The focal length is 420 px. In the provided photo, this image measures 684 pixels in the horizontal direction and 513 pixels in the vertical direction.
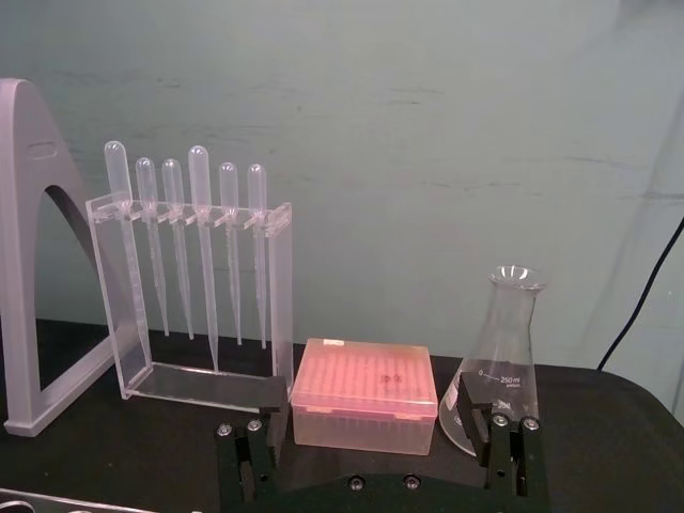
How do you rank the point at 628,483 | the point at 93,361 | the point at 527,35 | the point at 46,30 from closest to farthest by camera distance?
the point at 628,483, the point at 93,361, the point at 527,35, the point at 46,30

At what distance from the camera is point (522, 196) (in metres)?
0.69

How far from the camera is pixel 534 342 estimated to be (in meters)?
0.79

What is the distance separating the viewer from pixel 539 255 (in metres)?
0.73

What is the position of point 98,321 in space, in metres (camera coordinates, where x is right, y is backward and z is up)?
(-0.506, -0.873, -0.134)

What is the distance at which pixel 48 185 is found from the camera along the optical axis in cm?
34.0

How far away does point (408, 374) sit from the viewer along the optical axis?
1.195 feet

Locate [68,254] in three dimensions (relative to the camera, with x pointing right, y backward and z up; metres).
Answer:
(-0.533, -0.818, 0.005)

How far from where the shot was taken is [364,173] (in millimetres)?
701

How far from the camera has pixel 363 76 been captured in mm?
646

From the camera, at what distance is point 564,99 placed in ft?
2.06

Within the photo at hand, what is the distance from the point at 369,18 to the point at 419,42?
8.2 cm

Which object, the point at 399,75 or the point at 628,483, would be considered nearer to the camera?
the point at 628,483

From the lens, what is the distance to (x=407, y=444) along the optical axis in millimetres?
345

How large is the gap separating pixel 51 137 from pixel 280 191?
0.41 metres

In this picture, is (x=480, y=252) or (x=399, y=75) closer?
(x=399, y=75)

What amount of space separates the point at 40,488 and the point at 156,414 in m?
0.09

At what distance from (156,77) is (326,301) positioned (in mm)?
481

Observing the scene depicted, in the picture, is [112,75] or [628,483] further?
[112,75]

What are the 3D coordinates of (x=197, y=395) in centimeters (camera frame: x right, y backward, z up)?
(-13.5, -39.4, -13.0)

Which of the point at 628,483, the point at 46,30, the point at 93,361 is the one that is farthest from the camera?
the point at 46,30

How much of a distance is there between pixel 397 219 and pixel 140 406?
19.13 inches

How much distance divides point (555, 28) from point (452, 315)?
1.595 feet
